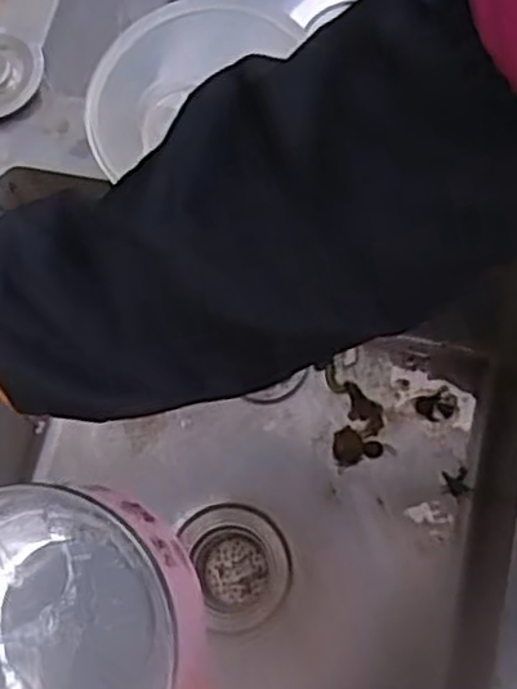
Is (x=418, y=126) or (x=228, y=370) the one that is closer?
(x=418, y=126)

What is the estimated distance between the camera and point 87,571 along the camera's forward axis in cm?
49.6

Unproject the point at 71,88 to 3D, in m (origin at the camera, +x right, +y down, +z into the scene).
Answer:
(-0.182, -0.249, 0.811)

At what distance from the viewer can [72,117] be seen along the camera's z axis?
2.124ft

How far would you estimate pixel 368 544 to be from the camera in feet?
2.51

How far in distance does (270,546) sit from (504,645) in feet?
1.00

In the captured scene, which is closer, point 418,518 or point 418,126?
point 418,126

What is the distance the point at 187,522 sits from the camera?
2.652ft

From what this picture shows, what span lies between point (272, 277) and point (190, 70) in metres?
0.33

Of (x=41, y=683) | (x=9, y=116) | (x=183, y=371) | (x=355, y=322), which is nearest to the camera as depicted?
(x=355, y=322)

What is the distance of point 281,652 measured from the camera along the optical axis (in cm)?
75.2

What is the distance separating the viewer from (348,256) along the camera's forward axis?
0.34 meters

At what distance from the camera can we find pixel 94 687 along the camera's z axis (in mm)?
478

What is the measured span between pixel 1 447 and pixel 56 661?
0.657ft

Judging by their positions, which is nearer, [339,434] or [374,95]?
[374,95]

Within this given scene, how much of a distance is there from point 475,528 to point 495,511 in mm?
24

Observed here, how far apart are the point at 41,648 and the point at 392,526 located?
0.37 m

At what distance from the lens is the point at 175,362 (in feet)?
1.40

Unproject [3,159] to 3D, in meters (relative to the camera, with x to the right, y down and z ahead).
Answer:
(-0.200, -0.146, 0.654)

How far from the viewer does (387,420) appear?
802mm

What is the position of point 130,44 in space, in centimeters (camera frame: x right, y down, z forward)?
(-9.0, -21.1, 58.9)

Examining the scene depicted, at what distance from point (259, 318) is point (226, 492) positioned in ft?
1.49

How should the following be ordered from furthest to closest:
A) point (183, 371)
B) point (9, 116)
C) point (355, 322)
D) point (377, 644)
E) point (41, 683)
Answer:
point (377, 644), point (9, 116), point (41, 683), point (183, 371), point (355, 322)
